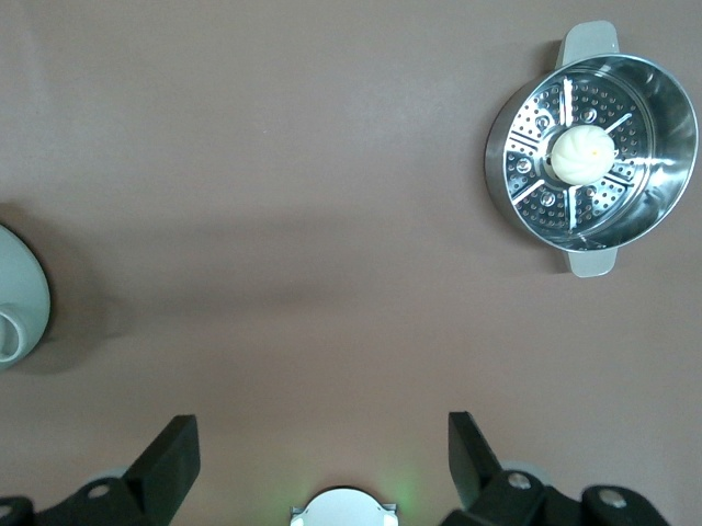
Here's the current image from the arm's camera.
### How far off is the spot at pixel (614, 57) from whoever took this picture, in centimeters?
48.6 cm

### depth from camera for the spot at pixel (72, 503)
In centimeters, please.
9.9 cm

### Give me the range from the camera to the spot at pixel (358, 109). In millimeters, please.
567 mm

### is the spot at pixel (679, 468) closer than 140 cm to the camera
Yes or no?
Yes

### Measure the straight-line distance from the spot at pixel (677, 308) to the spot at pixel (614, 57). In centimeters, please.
38.9 cm

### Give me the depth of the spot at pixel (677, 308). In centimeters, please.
63.6 cm

